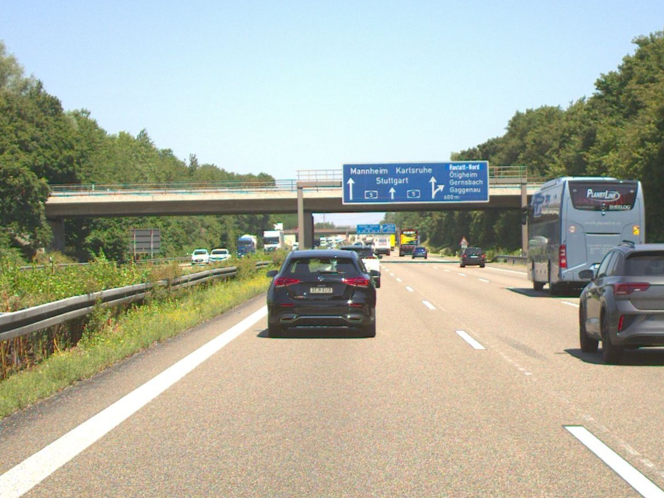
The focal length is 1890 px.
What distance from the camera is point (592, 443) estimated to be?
14.6m

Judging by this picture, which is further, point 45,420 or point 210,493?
point 45,420

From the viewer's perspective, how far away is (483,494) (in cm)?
1167

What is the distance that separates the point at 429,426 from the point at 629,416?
2146 mm

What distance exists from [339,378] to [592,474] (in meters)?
9.19

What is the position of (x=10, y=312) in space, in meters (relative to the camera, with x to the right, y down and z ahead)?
(-3.74, 0.73, 22.16)

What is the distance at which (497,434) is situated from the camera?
15421 millimetres

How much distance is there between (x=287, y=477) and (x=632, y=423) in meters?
4.84

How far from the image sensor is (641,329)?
22312 mm

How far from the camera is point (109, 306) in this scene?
1153 inches

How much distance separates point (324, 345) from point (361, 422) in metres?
12.4

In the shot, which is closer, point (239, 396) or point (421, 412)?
point (421, 412)

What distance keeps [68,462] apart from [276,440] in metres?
2.09

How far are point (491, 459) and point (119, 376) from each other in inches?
357

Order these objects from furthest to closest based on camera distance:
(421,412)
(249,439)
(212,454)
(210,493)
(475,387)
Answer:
1. (475,387)
2. (421,412)
3. (249,439)
4. (212,454)
5. (210,493)

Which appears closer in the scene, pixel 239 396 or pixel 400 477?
pixel 400 477

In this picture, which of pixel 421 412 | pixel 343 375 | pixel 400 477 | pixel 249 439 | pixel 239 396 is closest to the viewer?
pixel 400 477

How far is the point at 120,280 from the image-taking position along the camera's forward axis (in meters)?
31.3

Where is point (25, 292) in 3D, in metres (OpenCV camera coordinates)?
(-3.79, 0.53, 23.55)

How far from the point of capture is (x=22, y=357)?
71.6 ft

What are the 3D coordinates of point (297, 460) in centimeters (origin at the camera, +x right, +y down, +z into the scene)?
(-25, 149, 1343)

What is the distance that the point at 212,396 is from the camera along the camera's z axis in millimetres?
19099

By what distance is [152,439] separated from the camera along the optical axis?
1485 centimetres
